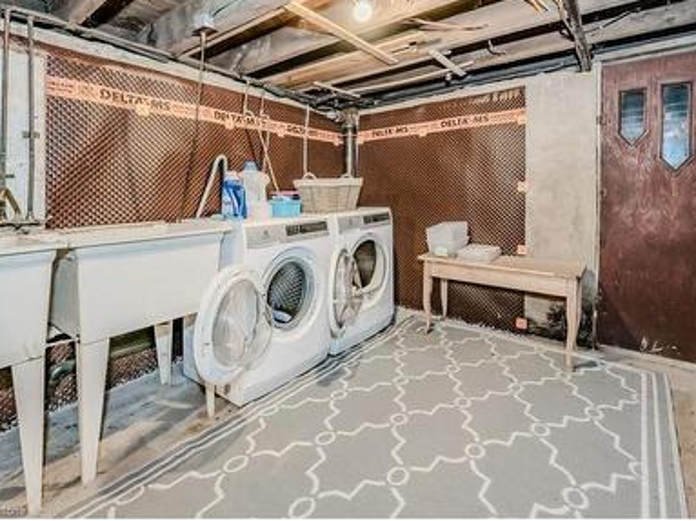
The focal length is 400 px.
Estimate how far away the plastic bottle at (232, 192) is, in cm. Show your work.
Opposite edges: (234, 171), (234, 218)
Real size ~ 35.9 cm
Size in the image = 218 - 171 = 47 px
Distance = focal length * real size / size in the image = 400 * 35.9 / 47 = 305.5 cm
